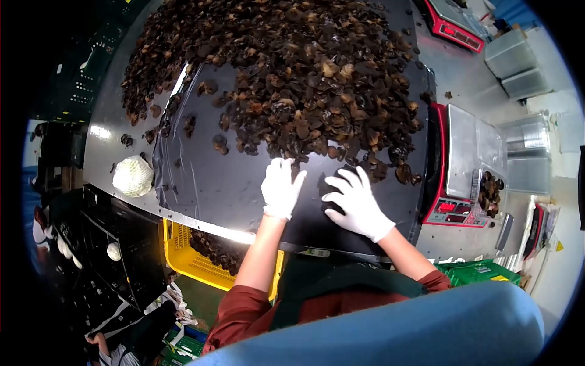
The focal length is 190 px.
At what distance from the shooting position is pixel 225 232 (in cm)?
44.5

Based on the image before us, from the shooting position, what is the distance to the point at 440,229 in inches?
17.51

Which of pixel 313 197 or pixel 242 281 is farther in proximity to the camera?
pixel 313 197

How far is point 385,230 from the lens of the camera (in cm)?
33.6

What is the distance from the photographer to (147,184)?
0.385m

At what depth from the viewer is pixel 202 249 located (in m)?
0.843

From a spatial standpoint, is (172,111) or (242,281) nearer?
(242,281)

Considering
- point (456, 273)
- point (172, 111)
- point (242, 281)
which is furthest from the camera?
point (456, 273)

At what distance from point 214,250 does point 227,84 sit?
0.753 meters

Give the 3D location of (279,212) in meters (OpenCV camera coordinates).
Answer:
(-0.062, 0.048, 0.374)

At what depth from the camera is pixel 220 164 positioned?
1.385ft

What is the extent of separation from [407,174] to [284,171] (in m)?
0.297

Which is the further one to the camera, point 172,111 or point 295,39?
point 172,111

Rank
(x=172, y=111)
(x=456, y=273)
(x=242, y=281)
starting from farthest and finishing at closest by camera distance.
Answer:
(x=456, y=273) > (x=172, y=111) > (x=242, y=281)

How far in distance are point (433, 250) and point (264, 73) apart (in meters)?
0.643

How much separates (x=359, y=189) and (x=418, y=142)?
240 mm

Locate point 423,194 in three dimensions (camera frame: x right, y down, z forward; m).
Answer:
(0.304, 0.017, 0.438)

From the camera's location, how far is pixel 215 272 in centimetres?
76.3

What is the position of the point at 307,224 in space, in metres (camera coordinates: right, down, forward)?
(-0.007, 0.086, 0.437)

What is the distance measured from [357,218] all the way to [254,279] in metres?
0.235

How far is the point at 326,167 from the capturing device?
1.403 ft

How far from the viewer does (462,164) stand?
0.327m

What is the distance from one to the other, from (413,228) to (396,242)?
0.536ft
